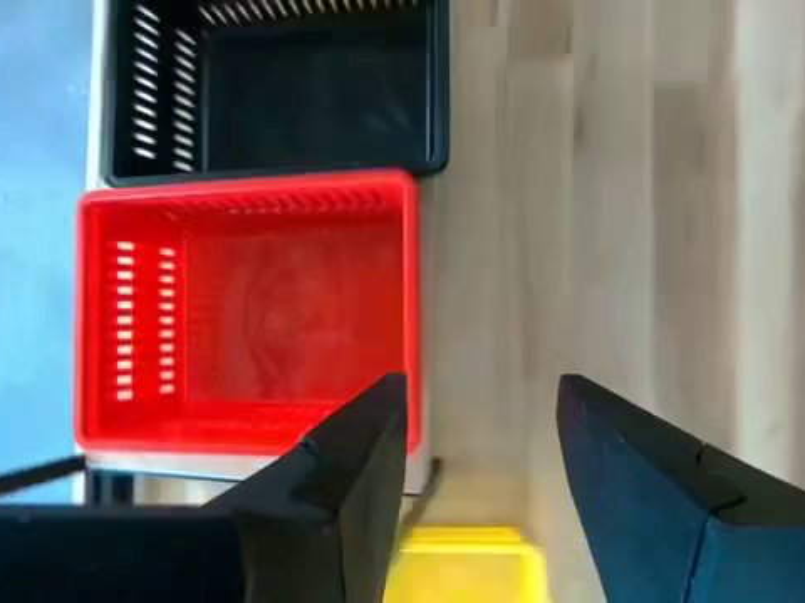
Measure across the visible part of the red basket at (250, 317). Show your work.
True span ≈ 12.5 cm
Edge pixels: (245, 179), (248, 452)
Span in the image = √((248 − 245)² + (452 − 179)²) = 273 px
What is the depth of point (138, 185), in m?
0.266
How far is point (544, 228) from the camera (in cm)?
31.4
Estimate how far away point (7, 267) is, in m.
1.282
